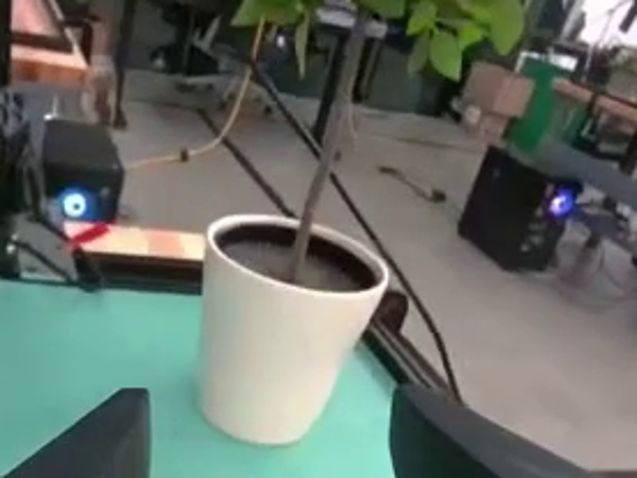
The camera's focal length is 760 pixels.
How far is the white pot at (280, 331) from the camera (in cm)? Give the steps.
Actual size ~ 11.2 cm
Opposite edges: (201, 325), (360, 334)
Apparent size = sqrt((360 - 201)**2 + (334 - 325)**2) = 159 px
Distance = focal length * actual size / apparent size = 760 * 11.2 / 159 = 53.5 cm
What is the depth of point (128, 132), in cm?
392.5
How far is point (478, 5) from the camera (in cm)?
44.9
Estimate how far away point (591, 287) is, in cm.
341.8
